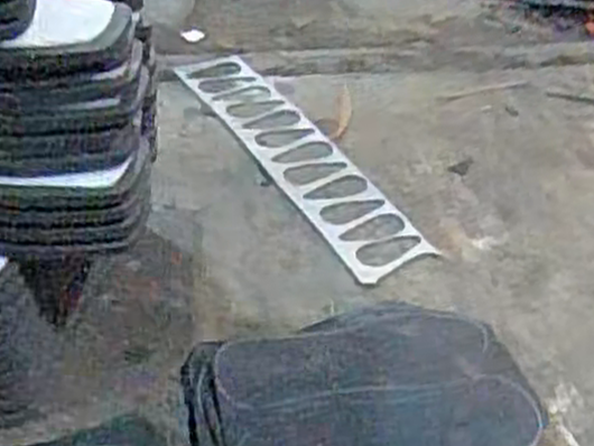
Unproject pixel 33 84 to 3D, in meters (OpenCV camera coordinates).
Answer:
(-0.175, -0.091, 0.585)

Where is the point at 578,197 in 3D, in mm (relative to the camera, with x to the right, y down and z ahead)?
(307, -28, 977)

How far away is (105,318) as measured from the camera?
0.681 m

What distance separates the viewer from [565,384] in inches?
30.54

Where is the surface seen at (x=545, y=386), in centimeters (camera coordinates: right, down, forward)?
(21.0, 13.7, 77.1)

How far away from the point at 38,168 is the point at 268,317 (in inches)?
11.22

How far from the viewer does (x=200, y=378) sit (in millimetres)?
720

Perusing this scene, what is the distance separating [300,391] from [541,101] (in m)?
0.582

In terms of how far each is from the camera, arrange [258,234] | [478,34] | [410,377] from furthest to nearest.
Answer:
[478,34], [258,234], [410,377]

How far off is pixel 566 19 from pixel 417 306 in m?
0.663

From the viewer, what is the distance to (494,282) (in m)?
0.868

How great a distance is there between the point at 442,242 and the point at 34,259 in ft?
1.399

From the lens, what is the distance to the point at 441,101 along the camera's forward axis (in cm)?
110.9

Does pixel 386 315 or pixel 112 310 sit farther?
pixel 386 315

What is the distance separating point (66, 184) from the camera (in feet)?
2.007

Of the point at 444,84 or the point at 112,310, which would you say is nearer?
the point at 112,310

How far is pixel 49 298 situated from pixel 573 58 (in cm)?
86.1

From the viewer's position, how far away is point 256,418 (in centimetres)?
71.0

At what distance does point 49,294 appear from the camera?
654 mm

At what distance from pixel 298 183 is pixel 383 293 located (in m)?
0.173

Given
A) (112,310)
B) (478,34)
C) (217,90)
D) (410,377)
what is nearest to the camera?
(112,310)

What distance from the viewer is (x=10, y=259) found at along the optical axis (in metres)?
0.631

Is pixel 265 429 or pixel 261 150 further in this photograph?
pixel 261 150
